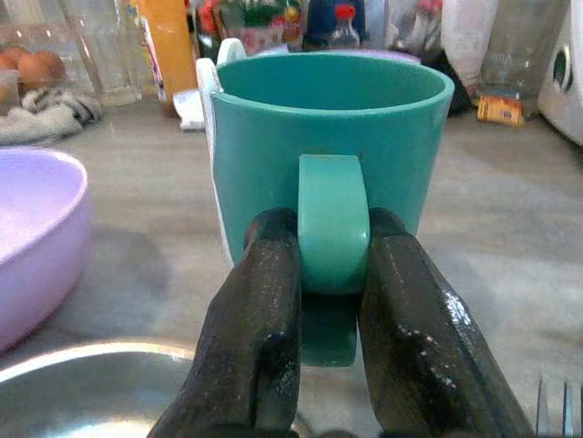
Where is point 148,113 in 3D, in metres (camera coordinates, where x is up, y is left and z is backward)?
(0.133, 0.190, -0.490)

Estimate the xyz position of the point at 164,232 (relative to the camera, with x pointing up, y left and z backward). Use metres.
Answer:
(-0.013, 0.089, -0.257)

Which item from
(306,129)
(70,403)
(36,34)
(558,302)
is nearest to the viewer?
(306,129)

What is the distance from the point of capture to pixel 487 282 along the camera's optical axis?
204 millimetres

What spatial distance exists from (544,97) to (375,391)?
1.434ft

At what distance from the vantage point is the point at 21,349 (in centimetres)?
17.2

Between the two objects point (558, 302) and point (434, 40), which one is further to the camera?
point (434, 40)

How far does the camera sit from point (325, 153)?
0.318 feet

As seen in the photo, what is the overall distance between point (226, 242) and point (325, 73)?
9.2cm

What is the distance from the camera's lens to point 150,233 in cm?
25.6

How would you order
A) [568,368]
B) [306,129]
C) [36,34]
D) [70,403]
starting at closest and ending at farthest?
[306,129] < [70,403] < [568,368] < [36,34]

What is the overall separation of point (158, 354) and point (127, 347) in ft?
0.043

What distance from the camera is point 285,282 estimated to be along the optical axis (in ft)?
0.211

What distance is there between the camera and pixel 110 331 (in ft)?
0.596

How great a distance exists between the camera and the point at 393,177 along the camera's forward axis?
0.109m

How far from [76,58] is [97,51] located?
0.201ft

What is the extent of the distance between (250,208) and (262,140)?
2.6 centimetres

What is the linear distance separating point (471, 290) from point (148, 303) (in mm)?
174

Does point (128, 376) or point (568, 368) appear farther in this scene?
point (568, 368)

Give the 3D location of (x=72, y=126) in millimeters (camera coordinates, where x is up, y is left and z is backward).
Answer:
(101, 254, -426)

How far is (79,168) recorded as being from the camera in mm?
192

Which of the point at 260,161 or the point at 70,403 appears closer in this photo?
the point at 260,161

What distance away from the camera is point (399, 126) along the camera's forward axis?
0.323ft
